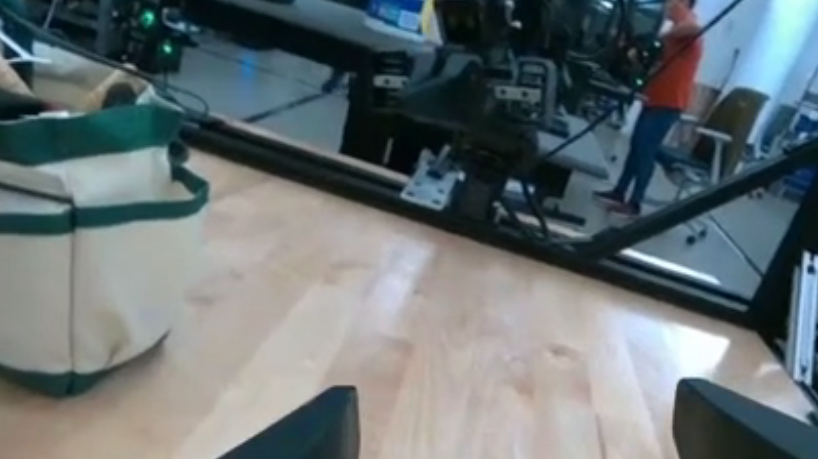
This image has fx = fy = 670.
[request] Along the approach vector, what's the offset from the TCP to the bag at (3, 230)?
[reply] 0.170 m.
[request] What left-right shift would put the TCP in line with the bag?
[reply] Left by 0.199 m.
